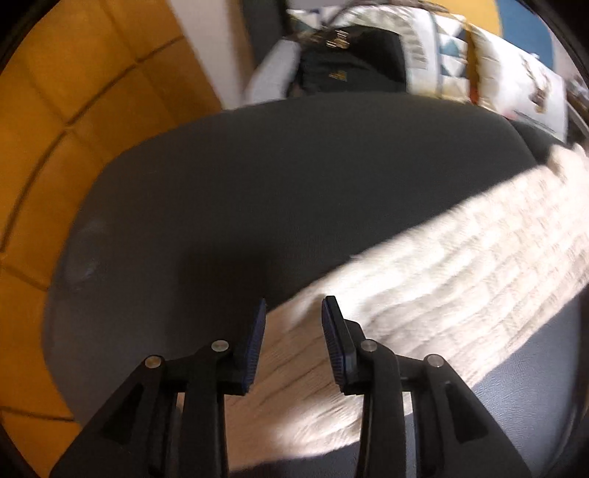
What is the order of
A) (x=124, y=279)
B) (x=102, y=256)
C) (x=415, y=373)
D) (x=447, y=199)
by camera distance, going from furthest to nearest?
(x=102, y=256) → (x=124, y=279) → (x=447, y=199) → (x=415, y=373)

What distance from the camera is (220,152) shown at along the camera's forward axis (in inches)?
10.55

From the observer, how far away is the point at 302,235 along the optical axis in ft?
0.602

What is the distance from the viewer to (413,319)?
0.353ft

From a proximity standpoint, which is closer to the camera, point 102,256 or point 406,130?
point 406,130

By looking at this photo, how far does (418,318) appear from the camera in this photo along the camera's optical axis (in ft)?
0.350

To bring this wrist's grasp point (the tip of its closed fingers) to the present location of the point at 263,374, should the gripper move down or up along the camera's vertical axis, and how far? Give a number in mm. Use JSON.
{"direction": "down", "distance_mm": 43}

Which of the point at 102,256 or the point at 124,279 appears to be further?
the point at 102,256

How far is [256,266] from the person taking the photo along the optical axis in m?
0.183

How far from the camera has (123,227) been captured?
0.280m

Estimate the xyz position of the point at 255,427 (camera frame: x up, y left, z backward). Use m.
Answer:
(-0.117, 0.022, -0.109)

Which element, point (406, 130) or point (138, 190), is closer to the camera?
point (406, 130)

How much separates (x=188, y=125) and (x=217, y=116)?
0.224ft

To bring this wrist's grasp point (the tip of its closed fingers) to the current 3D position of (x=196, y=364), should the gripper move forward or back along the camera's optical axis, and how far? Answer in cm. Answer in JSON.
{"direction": "back", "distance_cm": 6.2}

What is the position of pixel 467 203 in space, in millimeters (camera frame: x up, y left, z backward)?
(32, -135, -131)

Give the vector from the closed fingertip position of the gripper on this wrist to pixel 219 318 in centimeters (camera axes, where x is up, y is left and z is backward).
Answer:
(-2.5, 5.8, -4.3)

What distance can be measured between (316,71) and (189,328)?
0.658 m

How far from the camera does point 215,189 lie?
0.238 metres

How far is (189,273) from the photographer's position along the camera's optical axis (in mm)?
201

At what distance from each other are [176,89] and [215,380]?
1.045m

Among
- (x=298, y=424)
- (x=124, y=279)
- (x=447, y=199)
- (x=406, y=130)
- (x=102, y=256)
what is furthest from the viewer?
(x=102, y=256)

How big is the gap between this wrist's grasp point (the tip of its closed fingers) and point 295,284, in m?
0.038

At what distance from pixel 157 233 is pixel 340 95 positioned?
0.991ft

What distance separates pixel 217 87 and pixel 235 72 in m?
0.153

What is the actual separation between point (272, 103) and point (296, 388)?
13.59 inches

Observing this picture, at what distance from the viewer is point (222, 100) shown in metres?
1.068

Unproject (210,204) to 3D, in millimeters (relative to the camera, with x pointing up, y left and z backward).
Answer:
(45, 86, -230)
